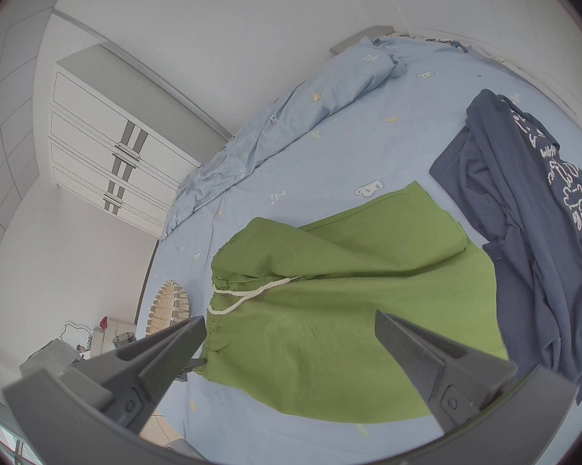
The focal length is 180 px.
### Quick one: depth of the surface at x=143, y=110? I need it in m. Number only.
0.871

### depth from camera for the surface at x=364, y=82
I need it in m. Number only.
0.397

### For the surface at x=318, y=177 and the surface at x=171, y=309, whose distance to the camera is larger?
surface at x=171, y=309

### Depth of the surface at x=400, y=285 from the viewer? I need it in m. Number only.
0.183

